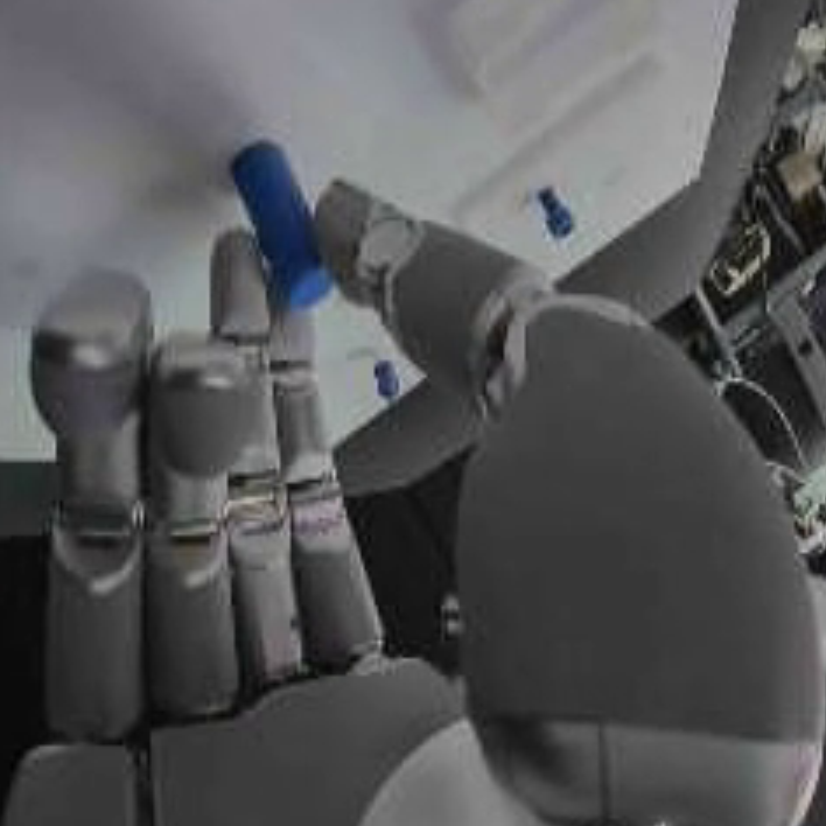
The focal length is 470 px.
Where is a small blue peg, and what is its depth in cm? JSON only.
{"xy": [281, 225], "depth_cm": 11.7}
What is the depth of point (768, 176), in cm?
102.5
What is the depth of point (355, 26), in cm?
11.5
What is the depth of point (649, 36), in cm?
15.7
